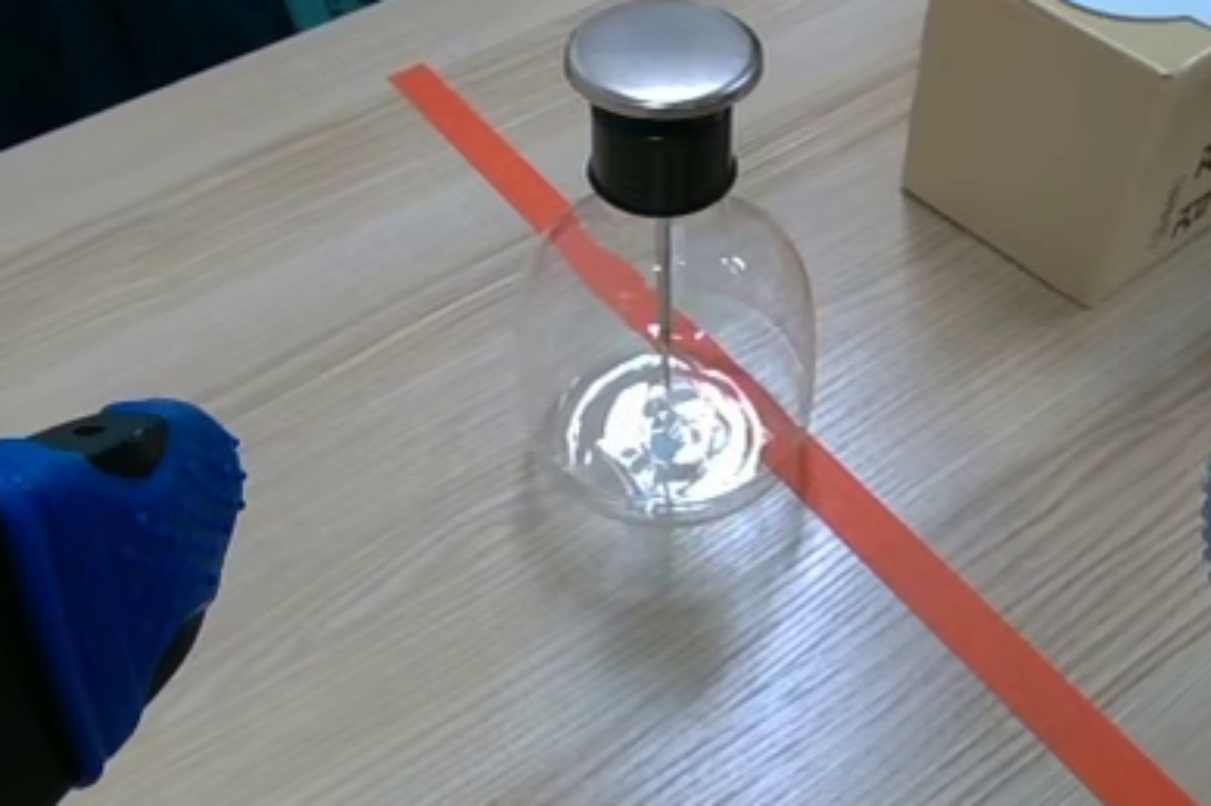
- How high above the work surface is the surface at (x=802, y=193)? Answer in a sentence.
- It's 0 mm up.
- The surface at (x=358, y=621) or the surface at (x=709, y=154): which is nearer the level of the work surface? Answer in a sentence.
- The surface at (x=358, y=621) is lower.
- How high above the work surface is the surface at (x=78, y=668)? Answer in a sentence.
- Its height is 248 mm.
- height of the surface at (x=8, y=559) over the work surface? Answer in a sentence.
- Its height is 258 mm.
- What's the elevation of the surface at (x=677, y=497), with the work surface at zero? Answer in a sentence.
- Its height is 18 mm.
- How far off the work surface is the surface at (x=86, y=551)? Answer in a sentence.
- It's 253 mm up.
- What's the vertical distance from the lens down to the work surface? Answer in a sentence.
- It's 326 mm up.
